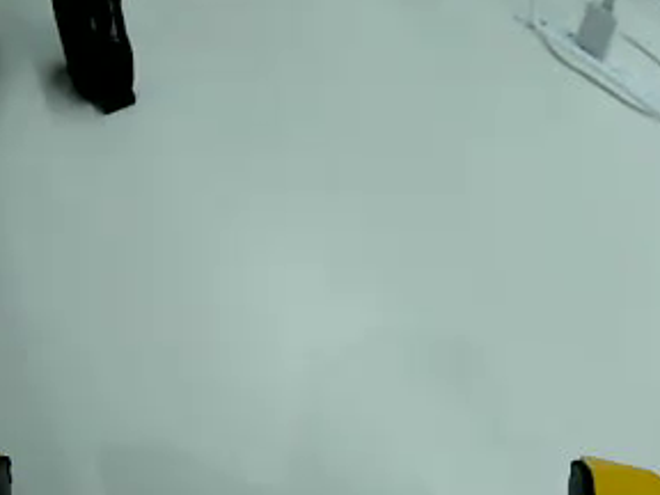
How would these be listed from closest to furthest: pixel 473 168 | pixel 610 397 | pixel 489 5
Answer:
1. pixel 610 397
2. pixel 473 168
3. pixel 489 5

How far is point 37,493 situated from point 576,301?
10.51 inches

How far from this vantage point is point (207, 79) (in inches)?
12.44

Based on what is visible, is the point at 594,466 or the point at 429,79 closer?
the point at 594,466

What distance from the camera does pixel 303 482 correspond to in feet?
0.557

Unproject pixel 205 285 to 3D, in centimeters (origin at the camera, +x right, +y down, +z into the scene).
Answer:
(-5.7, 1.8, 21.7)

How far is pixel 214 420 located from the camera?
7.10 inches

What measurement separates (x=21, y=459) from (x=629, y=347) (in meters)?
0.291

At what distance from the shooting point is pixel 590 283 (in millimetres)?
242

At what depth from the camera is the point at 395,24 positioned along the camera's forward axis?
1.292 feet

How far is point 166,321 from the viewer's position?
8.01 inches

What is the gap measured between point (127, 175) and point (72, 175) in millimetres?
35

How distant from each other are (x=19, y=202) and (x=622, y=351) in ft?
1.111

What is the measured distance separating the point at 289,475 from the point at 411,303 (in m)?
0.096

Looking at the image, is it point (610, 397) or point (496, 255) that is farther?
point (496, 255)

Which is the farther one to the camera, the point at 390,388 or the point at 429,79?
the point at 429,79

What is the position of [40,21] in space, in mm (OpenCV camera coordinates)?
(-291, -229, 390)

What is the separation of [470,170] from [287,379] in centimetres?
17.0

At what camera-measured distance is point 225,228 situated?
9.40 inches

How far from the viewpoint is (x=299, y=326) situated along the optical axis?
21.0 cm

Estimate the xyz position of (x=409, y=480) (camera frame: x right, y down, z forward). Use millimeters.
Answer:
(32, 91, 174)

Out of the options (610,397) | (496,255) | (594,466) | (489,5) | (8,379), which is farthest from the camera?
(489,5)

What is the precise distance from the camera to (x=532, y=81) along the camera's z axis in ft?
1.193
